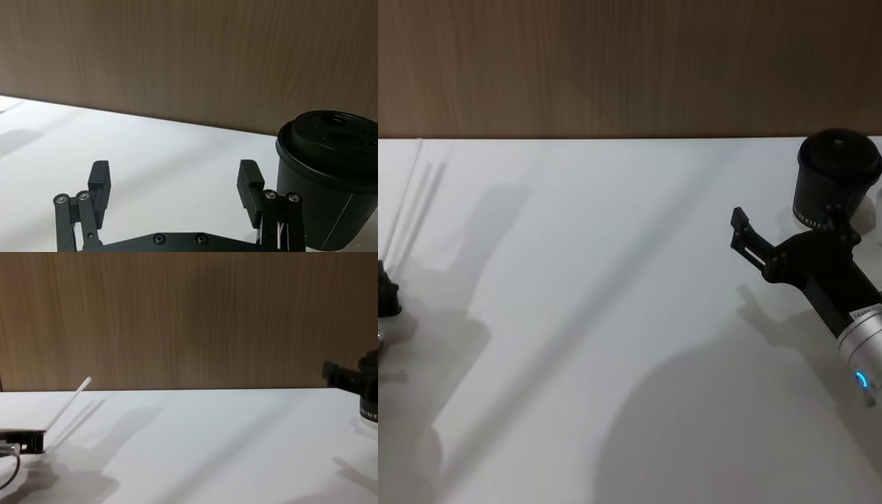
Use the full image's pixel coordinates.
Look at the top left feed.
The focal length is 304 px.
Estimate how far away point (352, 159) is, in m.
0.20
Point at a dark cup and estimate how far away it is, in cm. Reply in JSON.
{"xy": [335, 176], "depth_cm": 19.9}
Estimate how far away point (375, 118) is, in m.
0.36
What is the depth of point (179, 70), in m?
0.41
